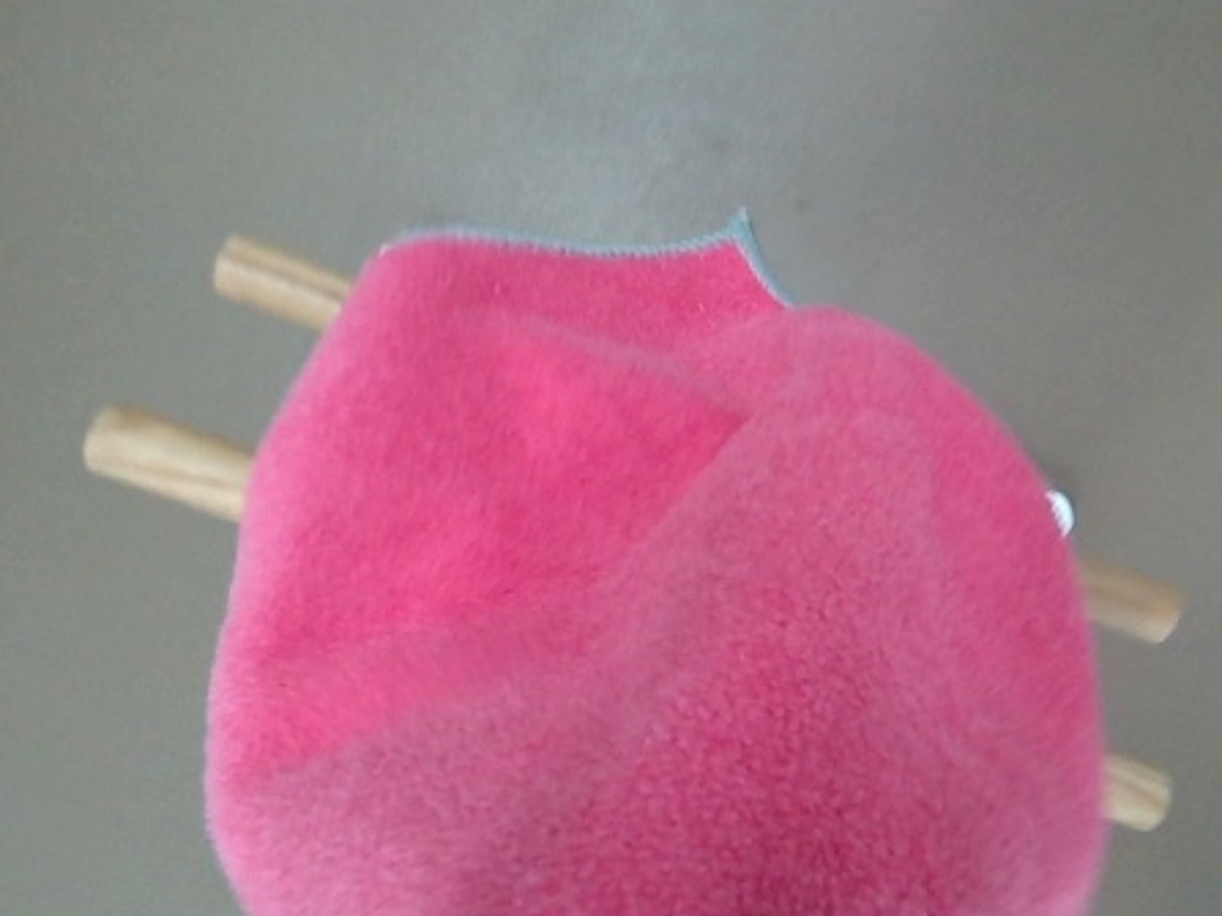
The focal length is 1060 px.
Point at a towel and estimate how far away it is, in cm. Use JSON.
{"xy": [657, 663], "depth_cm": 12.5}
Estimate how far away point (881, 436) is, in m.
0.15
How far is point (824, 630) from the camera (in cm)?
12.5
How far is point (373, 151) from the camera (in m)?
0.33
